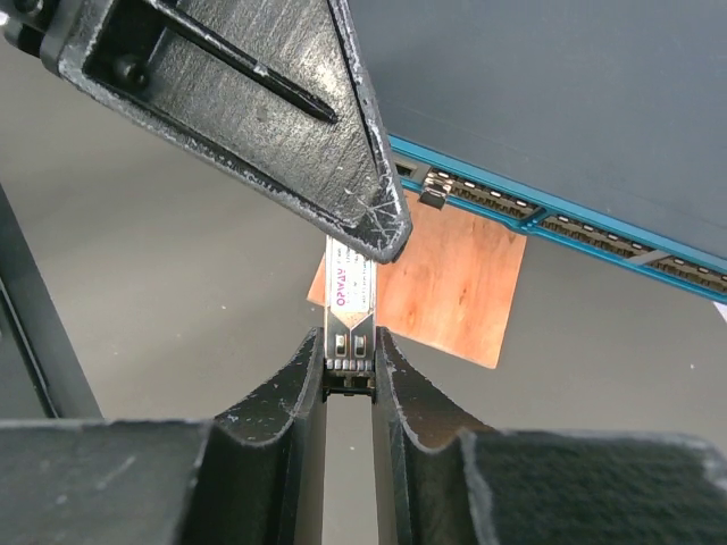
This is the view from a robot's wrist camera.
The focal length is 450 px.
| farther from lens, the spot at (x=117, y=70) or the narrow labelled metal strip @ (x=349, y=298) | the narrow labelled metal strip @ (x=349, y=298) |
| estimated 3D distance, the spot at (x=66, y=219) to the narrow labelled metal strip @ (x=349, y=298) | 45.9 centimetres |
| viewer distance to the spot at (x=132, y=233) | 46.7 centimetres |
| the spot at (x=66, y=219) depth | 45.9 centimetres |
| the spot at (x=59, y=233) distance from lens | 45.4 centimetres |
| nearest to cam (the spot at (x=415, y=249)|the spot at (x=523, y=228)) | the spot at (x=523, y=228) |
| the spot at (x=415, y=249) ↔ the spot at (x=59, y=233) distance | 37.7 centimetres |
